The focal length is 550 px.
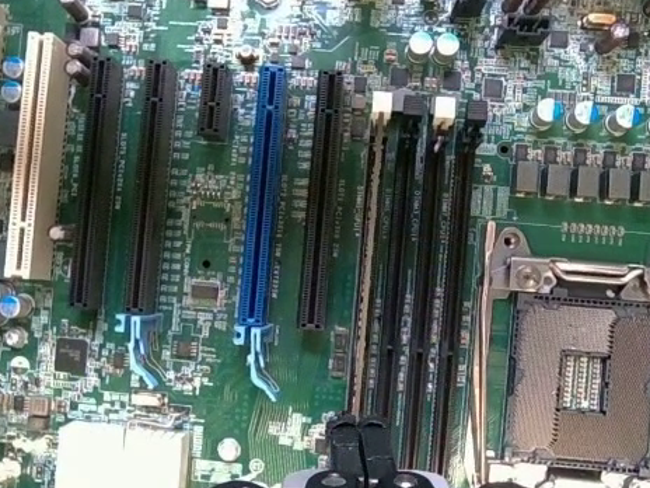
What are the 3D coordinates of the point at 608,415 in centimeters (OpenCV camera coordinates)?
(9.8, 5.9, 18.7)

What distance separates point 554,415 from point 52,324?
18.2 centimetres

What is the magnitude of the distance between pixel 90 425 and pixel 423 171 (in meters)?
0.149

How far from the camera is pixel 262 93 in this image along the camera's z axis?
0.638ft

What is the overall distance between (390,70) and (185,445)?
0.153 metres

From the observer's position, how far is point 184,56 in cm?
20.6

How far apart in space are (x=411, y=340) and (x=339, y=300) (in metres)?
0.028

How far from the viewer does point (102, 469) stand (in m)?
0.185

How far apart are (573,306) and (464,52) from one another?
98 millimetres

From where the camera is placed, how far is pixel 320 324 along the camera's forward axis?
7.44 inches

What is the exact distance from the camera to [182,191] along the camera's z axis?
20.2cm

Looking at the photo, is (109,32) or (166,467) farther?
(109,32)

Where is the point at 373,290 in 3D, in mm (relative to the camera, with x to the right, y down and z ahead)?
(17, 17, 194)

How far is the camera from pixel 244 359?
0.195 metres

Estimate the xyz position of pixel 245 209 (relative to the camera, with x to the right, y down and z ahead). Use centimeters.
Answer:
(-2.9, -1.2, 20.0)

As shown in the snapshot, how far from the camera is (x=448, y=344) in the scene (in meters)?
0.190

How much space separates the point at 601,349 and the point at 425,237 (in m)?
0.072

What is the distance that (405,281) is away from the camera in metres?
0.194

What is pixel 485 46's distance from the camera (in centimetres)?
20.3
